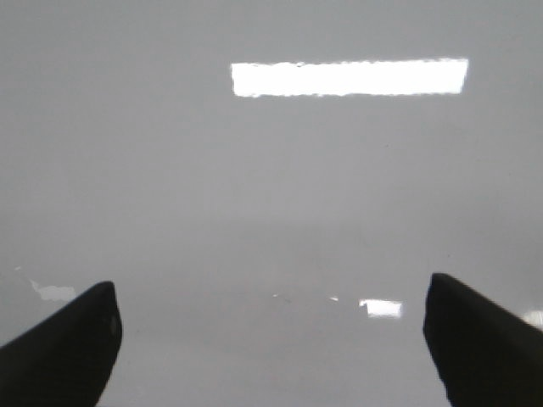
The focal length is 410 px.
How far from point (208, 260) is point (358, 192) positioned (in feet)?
0.42

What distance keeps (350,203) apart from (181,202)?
0.13 metres

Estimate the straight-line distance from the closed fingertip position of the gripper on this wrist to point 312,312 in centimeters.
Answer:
20.4

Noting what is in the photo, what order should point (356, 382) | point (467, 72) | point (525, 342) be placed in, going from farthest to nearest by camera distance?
1. point (467, 72)
2. point (356, 382)
3. point (525, 342)

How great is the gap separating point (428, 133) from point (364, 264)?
4.46 inches

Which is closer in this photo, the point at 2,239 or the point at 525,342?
the point at 525,342

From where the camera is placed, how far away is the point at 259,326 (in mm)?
314

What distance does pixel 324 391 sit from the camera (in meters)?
0.30

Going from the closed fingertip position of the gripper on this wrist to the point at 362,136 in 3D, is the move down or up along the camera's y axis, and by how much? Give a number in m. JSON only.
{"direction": "up", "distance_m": 0.077}

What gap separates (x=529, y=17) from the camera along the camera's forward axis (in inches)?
12.93

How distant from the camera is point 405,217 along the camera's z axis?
316 mm

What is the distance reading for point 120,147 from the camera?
1.110ft

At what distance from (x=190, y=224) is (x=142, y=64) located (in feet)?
0.46

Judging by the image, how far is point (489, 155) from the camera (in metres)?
0.32

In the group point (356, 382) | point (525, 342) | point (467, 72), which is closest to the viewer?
point (525, 342)

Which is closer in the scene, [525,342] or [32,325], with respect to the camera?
[525,342]

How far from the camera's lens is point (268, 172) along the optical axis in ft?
1.07

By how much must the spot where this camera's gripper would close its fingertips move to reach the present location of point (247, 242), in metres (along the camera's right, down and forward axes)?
(-0.022, 0.006, 0.204)

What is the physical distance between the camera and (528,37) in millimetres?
326

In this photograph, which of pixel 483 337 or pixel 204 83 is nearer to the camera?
pixel 483 337

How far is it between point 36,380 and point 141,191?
0.869 ft

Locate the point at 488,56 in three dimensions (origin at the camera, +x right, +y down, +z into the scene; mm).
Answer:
(166, -108, 327)

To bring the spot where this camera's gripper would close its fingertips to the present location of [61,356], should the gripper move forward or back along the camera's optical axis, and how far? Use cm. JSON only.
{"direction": "back", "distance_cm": 3.0}

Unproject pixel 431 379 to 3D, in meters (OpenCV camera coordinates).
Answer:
(0.113, 0.133, 0.302)

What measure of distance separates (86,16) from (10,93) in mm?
91

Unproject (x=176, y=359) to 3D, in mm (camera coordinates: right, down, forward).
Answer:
(-75, 125, 316)

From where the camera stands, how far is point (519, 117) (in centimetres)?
32.0
